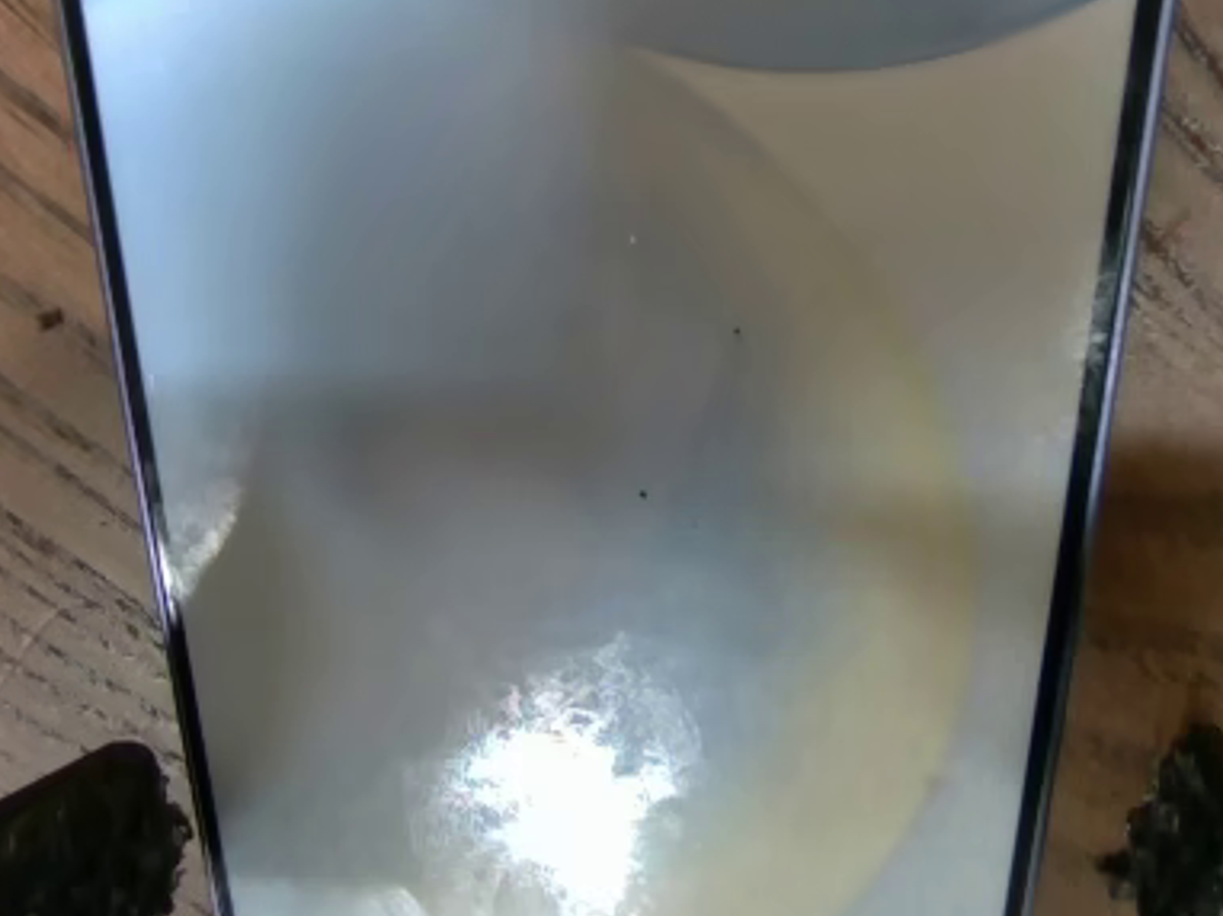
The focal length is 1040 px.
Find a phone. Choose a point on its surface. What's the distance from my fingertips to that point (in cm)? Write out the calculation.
Where the fingertips would meet: at (668, 808), depth ≈ 9.5 cm
Phone: at (616, 161), depth ≈ 7.3 cm
Ahead = object depth - fingertip depth = 7.3 - 9.5 = -2.2 cm
Right of the fingertips ≈ -0.3 cm
Down from the fingertips ≈ -5.3 cm
Total distance = sqrt(ahead^2 + right^2 + down^2) = sqrt((-2.2)^2 + (-0.3)^2 + (-5.3)^2) = 5.7 cm
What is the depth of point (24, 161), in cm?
8.5
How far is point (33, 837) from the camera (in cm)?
7.7
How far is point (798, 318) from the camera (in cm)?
7.7
